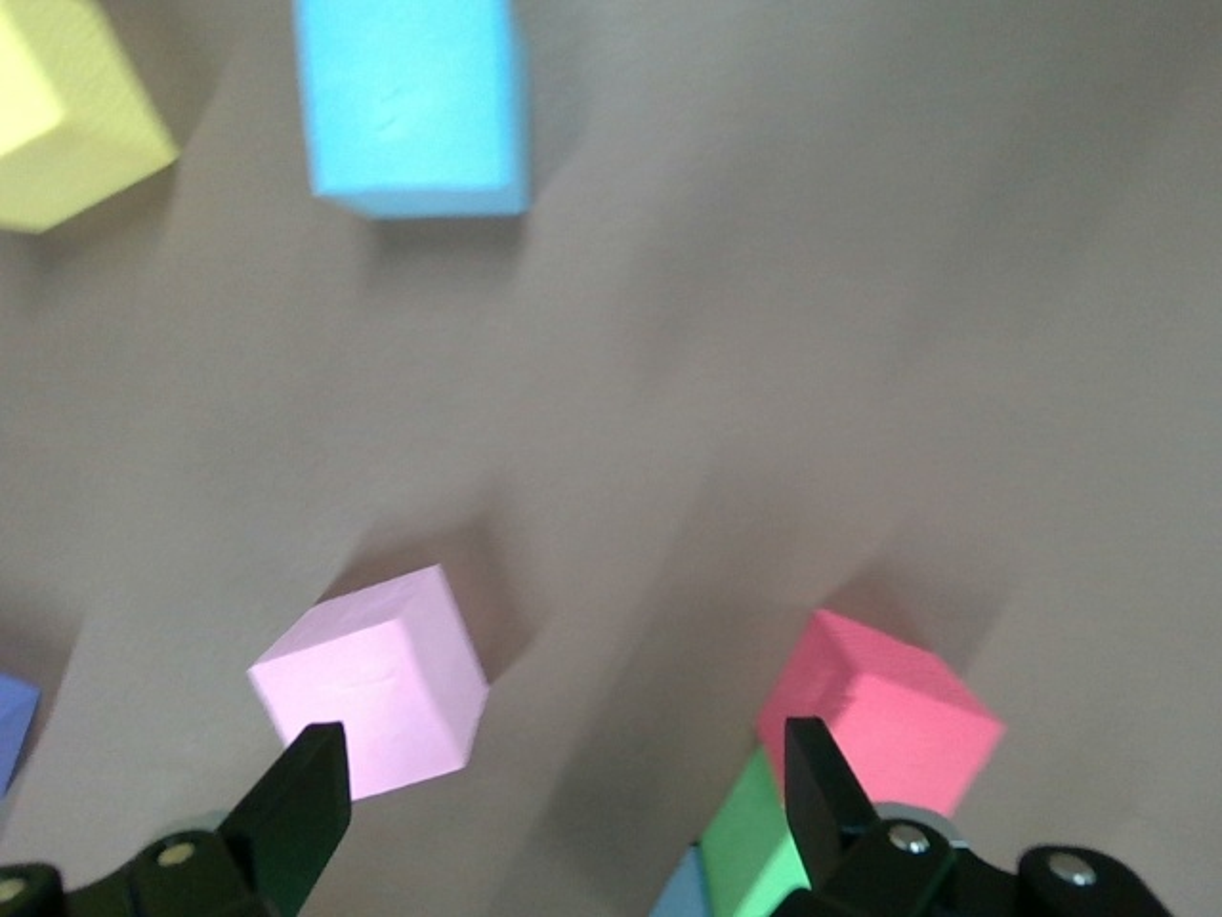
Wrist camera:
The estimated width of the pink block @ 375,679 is 8 centimeters.
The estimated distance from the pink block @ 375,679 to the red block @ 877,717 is 18 centimeters.
